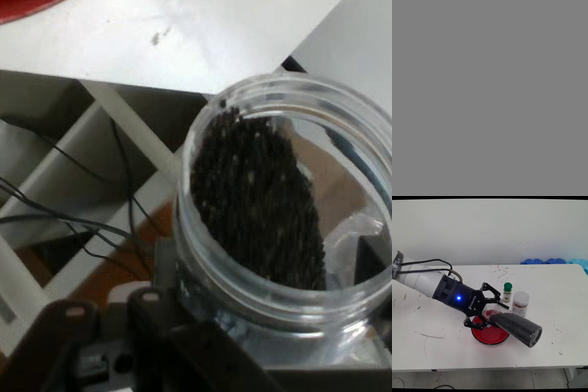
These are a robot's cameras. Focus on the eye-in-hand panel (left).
| camera distance difference the spot at (27,158) vs the spot at (201,343) | 138 cm |
| estimated depth of the spot at (225,31) | 53 cm |
| the spot at (132,72) vs the spot at (11,31) farther | The spot at (132,72) |
| measured depth of the spot at (277,41) | 63 cm |
| measured depth of the spot at (11,199) | 132 cm |
